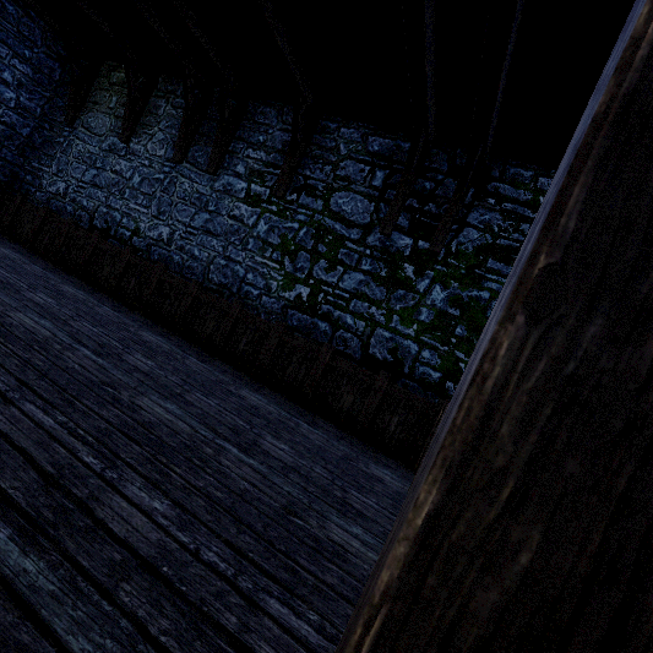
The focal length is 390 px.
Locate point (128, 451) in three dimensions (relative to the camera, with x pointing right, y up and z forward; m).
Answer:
(-1.35, -0.84, 2.62)

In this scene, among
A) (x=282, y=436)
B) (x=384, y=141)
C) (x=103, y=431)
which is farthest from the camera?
(x=384, y=141)

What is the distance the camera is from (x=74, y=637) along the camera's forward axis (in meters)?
1.35

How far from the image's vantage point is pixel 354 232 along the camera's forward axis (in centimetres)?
700

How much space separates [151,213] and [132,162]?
4.86 ft

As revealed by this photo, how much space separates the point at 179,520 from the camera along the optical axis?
7.28ft

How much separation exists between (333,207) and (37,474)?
619cm

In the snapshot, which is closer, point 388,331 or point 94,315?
point 94,315

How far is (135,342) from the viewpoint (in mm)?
5359

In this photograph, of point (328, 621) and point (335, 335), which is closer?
point (328, 621)

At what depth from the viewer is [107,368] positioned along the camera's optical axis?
3.90 meters

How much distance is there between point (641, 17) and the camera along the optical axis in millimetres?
759

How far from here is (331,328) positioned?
6.90m

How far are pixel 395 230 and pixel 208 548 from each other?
228 inches

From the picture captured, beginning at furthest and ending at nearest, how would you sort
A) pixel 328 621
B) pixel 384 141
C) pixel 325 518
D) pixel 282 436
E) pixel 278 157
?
1. pixel 278 157
2. pixel 384 141
3. pixel 282 436
4. pixel 325 518
5. pixel 328 621

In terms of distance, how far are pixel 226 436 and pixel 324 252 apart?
4.24 meters

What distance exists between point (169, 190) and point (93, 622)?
327 inches

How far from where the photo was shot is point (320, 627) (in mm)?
1989

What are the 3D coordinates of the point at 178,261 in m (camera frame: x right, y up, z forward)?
(-3.09, 1.37, 7.92)

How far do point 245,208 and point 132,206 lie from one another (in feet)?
9.39

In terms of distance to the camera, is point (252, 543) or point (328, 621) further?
point (252, 543)

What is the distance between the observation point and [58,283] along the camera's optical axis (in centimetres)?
660

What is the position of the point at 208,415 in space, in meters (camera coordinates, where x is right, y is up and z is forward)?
(-1.20, -0.90, 3.98)
